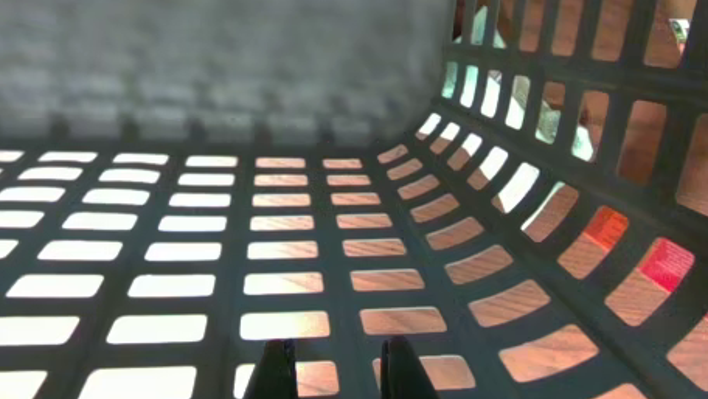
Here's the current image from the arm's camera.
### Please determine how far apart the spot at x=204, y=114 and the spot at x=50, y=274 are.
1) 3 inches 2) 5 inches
2) 5 inches

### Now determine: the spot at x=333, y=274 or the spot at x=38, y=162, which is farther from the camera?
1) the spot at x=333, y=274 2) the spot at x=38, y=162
2) the spot at x=38, y=162

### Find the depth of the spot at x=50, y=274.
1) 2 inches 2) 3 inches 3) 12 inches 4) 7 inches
4) 7 inches

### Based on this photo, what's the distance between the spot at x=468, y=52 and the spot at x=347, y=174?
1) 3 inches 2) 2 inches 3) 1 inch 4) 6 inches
1) 3 inches

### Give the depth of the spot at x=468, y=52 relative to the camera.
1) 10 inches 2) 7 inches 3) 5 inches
1) 10 inches

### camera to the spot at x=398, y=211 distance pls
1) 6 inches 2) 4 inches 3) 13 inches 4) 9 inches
4) 9 inches

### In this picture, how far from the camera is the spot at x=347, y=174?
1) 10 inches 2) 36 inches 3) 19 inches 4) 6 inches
1) 10 inches

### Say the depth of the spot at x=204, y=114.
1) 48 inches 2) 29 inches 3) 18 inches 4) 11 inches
4) 11 inches

